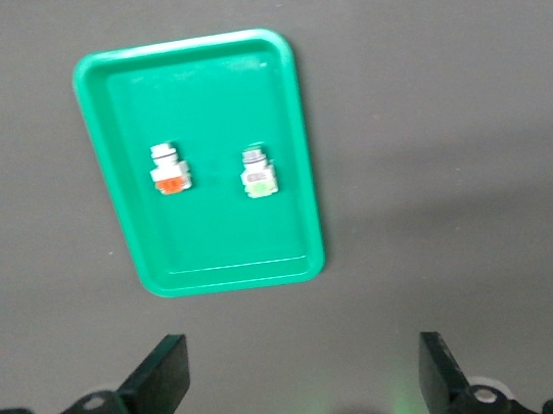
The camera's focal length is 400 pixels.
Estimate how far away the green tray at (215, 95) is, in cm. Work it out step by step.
Real size ~ 33.1 cm
Edges: (179, 41), (218, 291)
Apparent size = sqrt((218 - 179)**2 + (291 - 41)**2) = 253 px
Distance = focal length * real size / apparent size = 400 * 33.1 / 253 = 52.3 cm
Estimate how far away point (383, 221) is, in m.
0.560
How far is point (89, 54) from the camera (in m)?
0.461
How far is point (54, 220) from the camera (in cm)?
56.0
